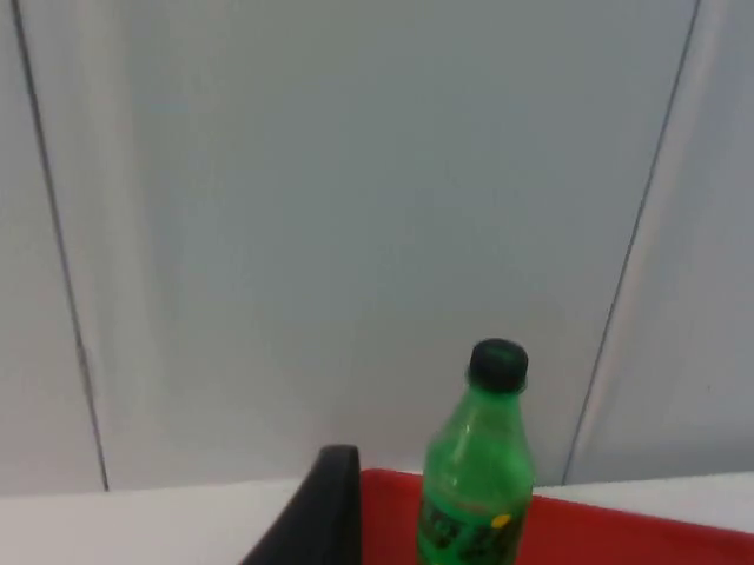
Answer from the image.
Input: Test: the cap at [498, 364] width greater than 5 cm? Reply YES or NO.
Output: NO
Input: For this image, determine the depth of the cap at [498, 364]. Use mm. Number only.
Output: 359
